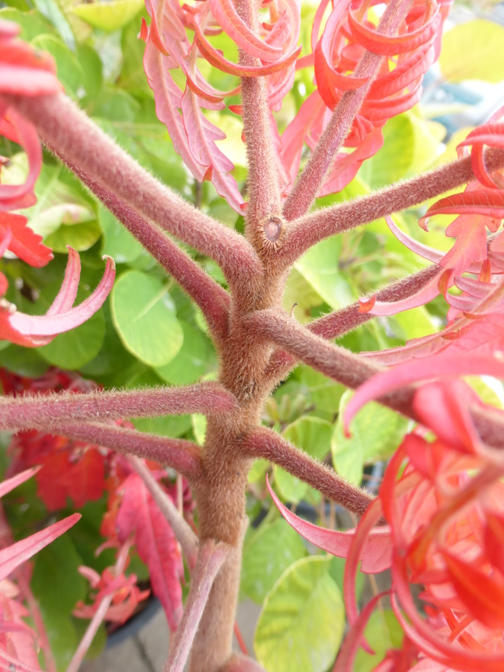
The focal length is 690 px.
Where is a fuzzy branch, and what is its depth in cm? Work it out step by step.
Location: (133, 183)
Edge pixels: (6, 99), (254, 274)
Span in pixels = √((254 - 6)² + (274 - 99)²) = 304 px
Physical span ≈ 6.9 cm
Depth = focal length · physical span / span in pixels = 690 · 6.9 / 304 = 15.7 cm
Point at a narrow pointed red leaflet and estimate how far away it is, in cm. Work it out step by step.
Location: (153, 546)
Edge pixels: (129, 477), (179, 621)
Span in pixels = √((179 - 129)² + (621 - 477)²) = 152 px
Physical span ≈ 6.4 cm
Depth = focal length · physical span / span in pixels = 690 · 6.4 / 152 = 29.1 cm
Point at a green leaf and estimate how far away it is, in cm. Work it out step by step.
Location: (146, 318)
Edge pixels: (126, 272), (165, 363)
Span in pixels = √((165 - 126)² + (363 - 272)²) = 99 px
Physical span ≈ 4.7 cm
Depth = focal length · physical span / span in pixels = 690 · 4.7 / 99 = 32.8 cm
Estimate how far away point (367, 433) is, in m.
0.363
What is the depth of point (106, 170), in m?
0.155
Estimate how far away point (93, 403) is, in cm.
18.3
